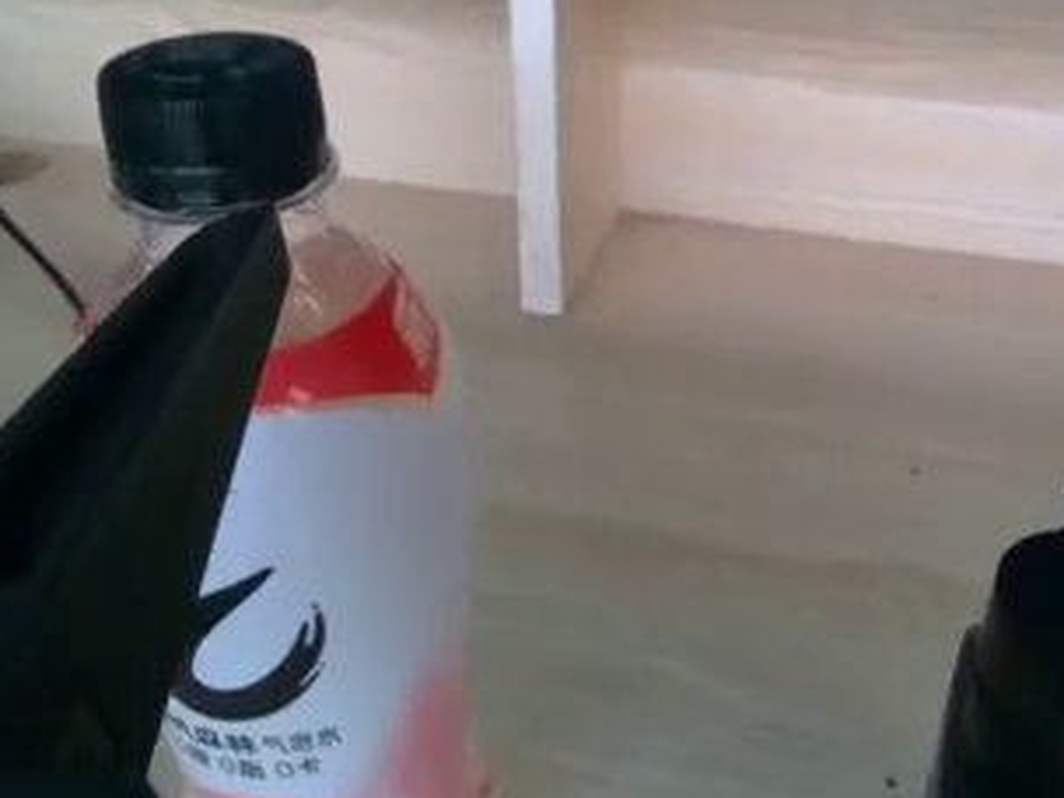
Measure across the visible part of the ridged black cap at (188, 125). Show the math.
True size ≈ 2.8 cm
Endpoints: (107, 139), (321, 103)
Size in the image = √((321 − 107)² + (139 − 103)²) = 217 px
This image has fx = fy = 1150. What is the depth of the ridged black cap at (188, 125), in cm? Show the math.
Distance = focal length × true size ÷ size in the image = 1150 × 2.8 ÷ 217 = 14.8 cm
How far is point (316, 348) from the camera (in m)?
0.16
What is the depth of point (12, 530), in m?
0.08
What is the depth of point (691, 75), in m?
0.45
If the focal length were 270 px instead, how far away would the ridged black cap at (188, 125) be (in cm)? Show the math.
Distance = focal length × true size ÷ size in the image = 270 × 2.8 ÷ 217 = 3.5 cm
